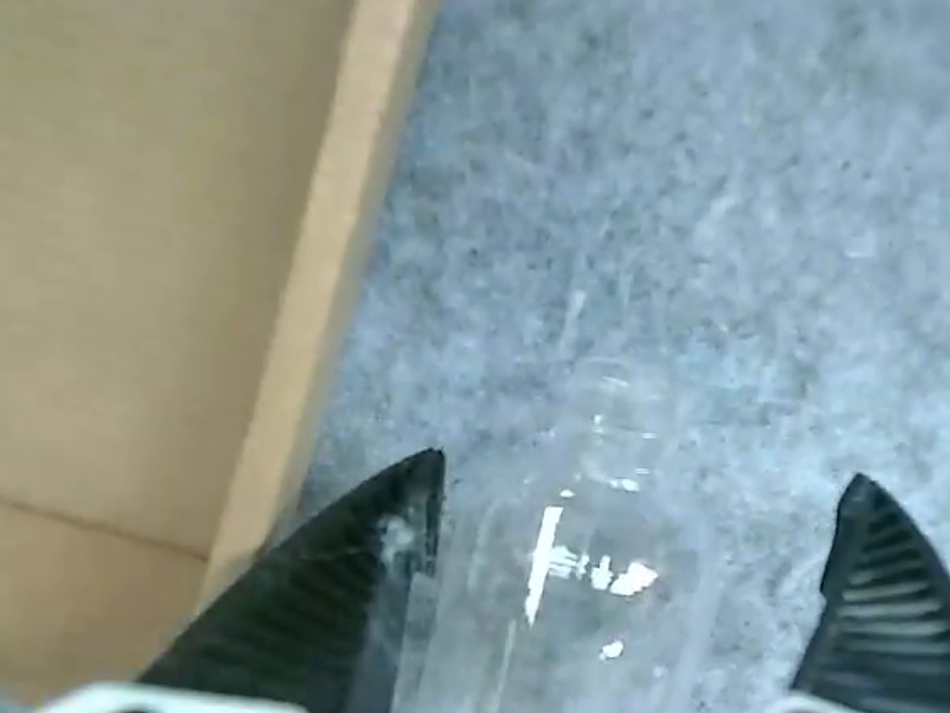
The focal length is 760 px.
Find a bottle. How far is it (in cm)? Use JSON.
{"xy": [575, 609], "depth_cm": 14.3}
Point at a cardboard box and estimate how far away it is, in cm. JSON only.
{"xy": [182, 100], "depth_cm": 12.3}
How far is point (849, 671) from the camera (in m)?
0.083
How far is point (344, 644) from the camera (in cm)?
8.5
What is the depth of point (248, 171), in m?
0.125
